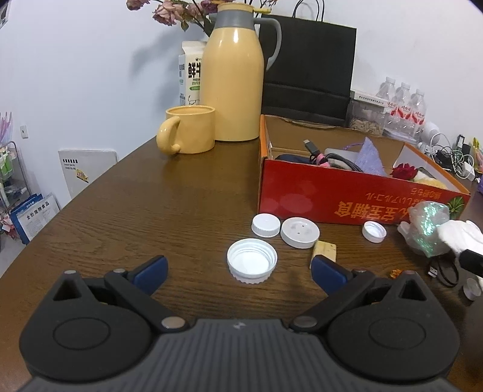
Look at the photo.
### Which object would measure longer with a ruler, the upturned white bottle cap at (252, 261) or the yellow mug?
the yellow mug

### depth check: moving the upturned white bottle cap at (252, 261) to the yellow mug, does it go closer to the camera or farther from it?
farther

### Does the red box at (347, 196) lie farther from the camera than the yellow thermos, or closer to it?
closer

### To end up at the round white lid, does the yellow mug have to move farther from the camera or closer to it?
closer

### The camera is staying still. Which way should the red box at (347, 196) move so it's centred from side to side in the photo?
left

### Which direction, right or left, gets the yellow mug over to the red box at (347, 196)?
right

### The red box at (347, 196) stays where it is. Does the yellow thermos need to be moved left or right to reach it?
right

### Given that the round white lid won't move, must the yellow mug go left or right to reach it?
right

